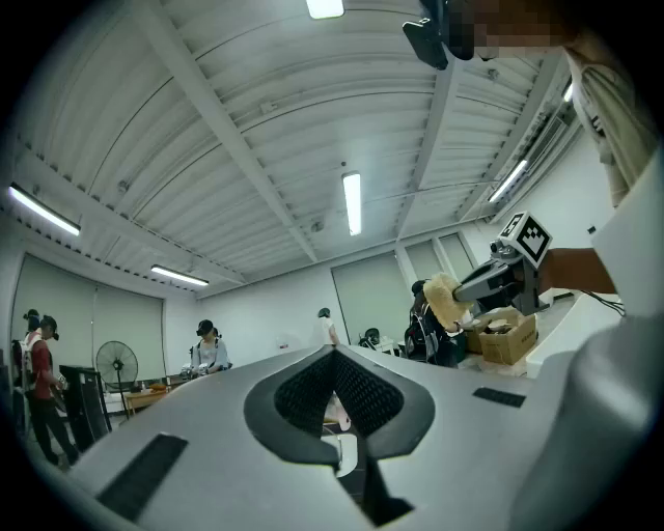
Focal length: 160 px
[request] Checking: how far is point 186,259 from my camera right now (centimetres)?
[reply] 208.0 centimetres
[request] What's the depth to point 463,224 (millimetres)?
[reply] 3416 millimetres
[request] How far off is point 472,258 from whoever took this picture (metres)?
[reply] 3.156 metres
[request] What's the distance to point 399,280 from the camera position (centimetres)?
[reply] 336.3 centimetres
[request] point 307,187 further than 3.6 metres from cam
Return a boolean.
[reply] false
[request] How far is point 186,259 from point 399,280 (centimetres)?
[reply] 421.4 centimetres
